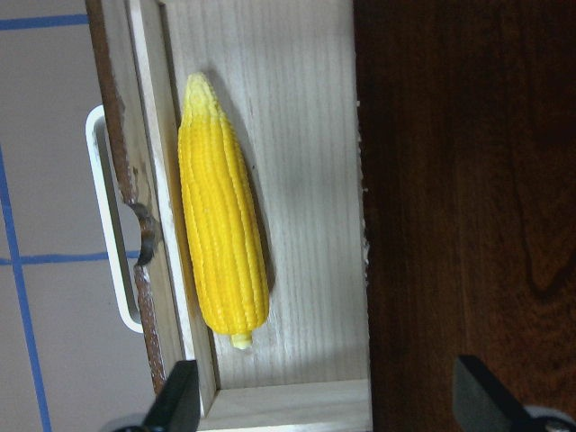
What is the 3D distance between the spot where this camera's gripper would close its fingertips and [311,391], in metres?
0.186

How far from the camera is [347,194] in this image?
0.309m

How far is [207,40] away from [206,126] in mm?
65

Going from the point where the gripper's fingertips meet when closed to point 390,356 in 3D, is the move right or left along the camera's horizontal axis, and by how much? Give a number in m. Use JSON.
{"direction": "right", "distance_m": 0.044}

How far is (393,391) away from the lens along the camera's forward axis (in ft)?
0.796

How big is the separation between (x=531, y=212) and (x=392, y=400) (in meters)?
0.131

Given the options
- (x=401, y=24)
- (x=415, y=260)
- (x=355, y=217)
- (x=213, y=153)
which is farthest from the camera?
(x=355, y=217)

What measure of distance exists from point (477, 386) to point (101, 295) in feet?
1.396

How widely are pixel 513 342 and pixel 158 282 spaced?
21.4cm

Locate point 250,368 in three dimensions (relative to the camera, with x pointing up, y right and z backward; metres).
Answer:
(-0.122, -0.032, -0.337)

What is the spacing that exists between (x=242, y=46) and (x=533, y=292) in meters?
0.240

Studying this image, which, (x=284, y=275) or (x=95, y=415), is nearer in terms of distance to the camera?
(x=284, y=275)

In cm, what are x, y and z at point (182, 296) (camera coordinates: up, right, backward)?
(-5.3, -7.3, -28.2)

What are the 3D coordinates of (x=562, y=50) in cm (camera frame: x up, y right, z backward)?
(8.4, 13.8, -21.0)

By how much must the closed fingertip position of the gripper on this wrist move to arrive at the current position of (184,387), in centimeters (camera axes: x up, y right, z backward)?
(0.5, -4.5, 3.2)

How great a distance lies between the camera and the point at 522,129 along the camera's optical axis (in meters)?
0.217

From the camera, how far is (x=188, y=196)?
0.912 ft

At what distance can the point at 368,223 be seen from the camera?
0.736ft

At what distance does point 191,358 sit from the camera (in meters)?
0.294

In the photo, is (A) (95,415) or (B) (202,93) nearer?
(B) (202,93)

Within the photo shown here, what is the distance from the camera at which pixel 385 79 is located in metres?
0.212

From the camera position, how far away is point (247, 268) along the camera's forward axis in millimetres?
287

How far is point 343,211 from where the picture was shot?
1.024 feet

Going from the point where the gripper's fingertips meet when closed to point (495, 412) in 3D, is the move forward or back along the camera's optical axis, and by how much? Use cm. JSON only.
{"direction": "back", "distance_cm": 4.6}

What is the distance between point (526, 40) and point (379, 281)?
0.144m

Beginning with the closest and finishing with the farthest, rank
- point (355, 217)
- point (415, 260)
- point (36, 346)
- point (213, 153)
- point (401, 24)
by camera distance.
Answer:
point (401, 24), point (415, 260), point (213, 153), point (355, 217), point (36, 346)
